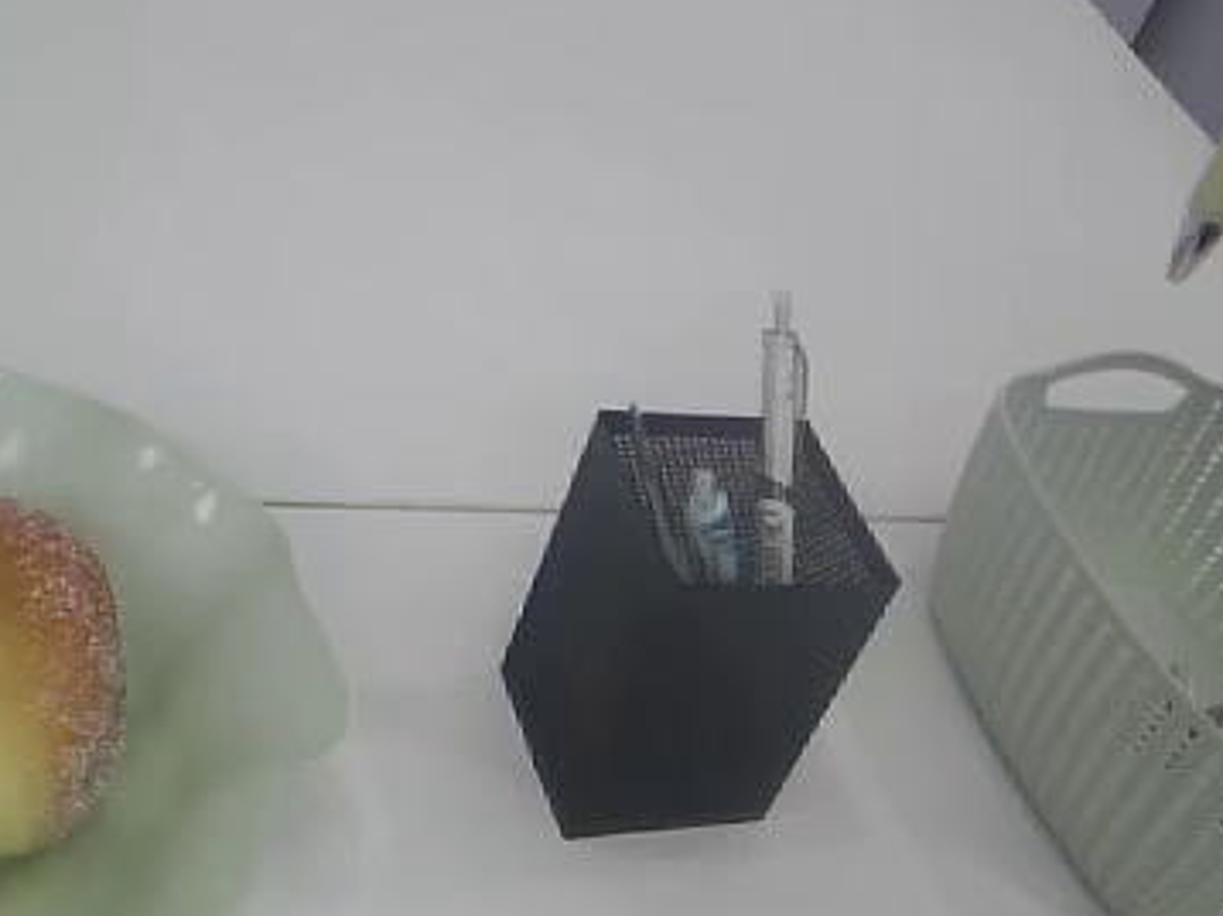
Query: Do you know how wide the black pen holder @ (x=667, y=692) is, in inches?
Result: ~3.8 inches
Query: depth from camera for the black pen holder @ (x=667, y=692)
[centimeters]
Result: ~46.4 centimeters
